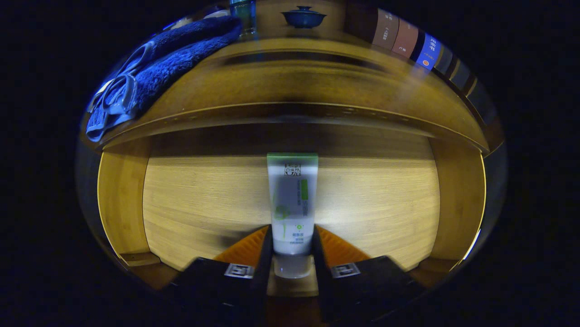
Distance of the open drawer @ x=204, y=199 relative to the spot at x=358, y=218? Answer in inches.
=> 7.3 in
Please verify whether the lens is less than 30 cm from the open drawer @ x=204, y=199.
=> yep
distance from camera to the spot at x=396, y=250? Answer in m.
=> 0.143 m
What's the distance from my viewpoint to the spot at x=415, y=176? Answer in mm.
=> 167 mm
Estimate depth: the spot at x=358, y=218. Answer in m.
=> 0.154 m
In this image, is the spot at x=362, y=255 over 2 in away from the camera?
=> yep
